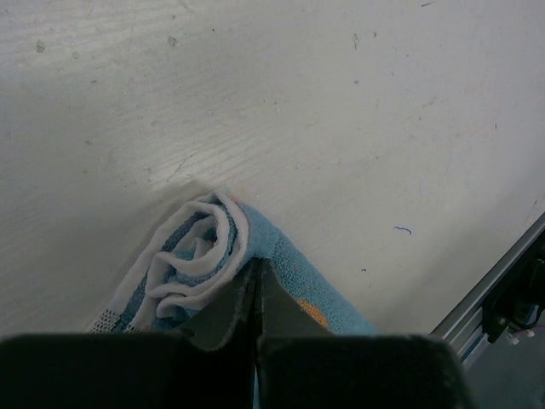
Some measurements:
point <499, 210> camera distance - 333 millimeters.
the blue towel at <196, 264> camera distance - 126 millimeters.
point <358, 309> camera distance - 235 millimeters.
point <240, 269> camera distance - 127 millimeters.
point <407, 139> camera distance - 218 millimeters.
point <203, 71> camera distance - 131 millimeters.
